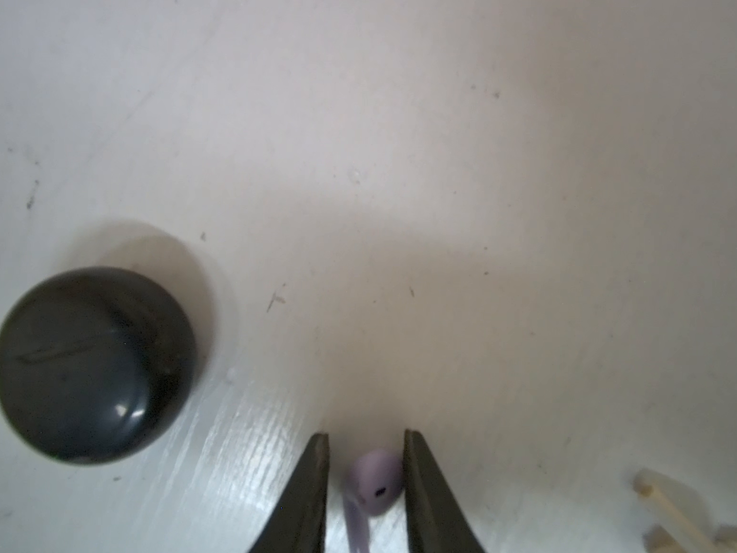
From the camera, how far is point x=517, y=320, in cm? Point x=517, y=320 sits about 9.8 cm away.
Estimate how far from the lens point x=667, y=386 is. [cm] Roughly 9.8 cm from the viewpoint.
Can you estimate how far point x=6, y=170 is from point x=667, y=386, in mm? Around 209 mm, point to point.
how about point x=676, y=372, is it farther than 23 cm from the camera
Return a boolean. False
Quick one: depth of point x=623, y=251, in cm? It's 9.7 cm away.
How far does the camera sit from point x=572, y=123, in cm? Looks like 9.5 cm.
